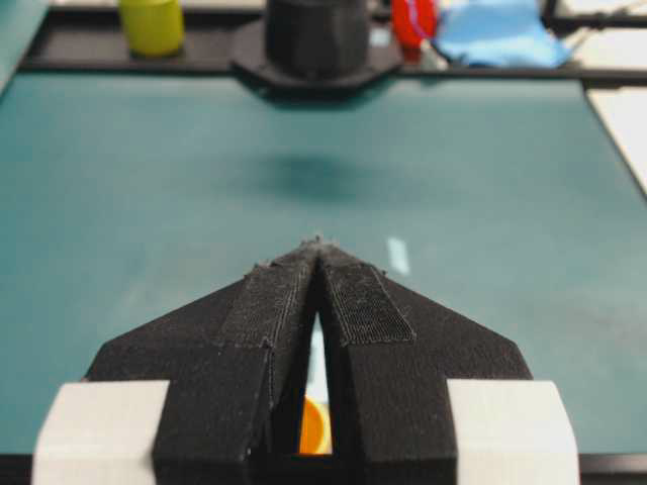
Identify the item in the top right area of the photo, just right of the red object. It is a crumpled light blue piece of material that looks like a cloth.
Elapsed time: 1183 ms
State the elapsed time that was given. 1183 ms
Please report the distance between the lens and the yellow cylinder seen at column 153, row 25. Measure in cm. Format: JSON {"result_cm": 83.7}
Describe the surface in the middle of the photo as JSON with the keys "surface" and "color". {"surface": "flat tabletop or mat", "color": "dark green-teal"}
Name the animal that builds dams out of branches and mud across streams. The beaver
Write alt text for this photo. A black two-fingered gripper reaches over a flat work surface, with blurry objects along the far edge.
